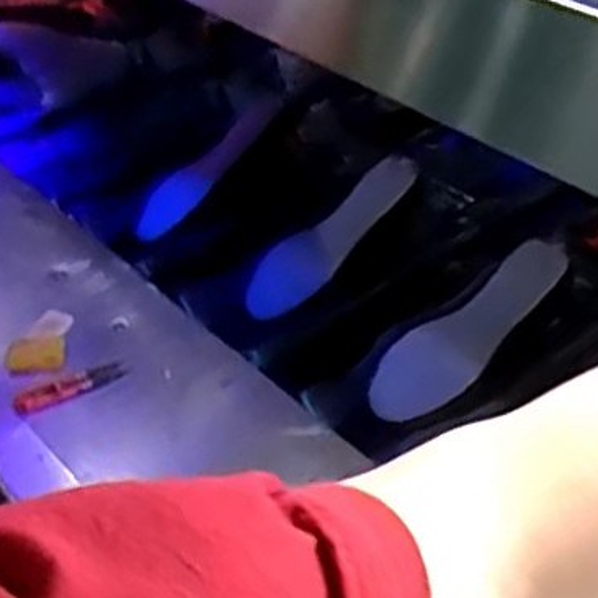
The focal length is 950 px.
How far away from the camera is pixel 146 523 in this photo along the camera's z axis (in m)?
0.208

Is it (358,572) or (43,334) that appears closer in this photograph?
(358,572)

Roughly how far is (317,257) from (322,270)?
0.051 ft

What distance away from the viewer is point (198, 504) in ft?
0.701

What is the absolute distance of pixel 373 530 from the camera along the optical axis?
0.748 feet

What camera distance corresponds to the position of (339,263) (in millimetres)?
1059

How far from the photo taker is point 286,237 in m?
1.054

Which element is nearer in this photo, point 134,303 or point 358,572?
point 358,572

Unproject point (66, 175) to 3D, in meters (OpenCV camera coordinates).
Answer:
(-0.324, -0.171, 1.303)

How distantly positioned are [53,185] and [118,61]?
0.319m

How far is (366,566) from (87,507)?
6.5cm

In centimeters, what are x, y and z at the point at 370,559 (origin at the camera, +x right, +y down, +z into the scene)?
(1.6, 6.0, 22.1)

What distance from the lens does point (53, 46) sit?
1.415 meters

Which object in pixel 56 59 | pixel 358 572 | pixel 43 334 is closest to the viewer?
pixel 358 572

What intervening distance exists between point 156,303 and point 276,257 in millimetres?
159

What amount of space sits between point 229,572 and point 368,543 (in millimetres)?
37

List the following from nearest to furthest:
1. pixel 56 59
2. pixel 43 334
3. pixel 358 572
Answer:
1. pixel 358 572
2. pixel 43 334
3. pixel 56 59

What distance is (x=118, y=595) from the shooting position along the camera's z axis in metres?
0.191

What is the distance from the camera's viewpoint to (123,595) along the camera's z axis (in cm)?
19.2

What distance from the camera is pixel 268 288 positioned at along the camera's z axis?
1.045m

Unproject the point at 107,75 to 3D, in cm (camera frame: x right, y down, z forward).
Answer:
(-31.3, -36.3, 152.3)

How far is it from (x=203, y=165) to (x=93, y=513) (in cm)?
100.0
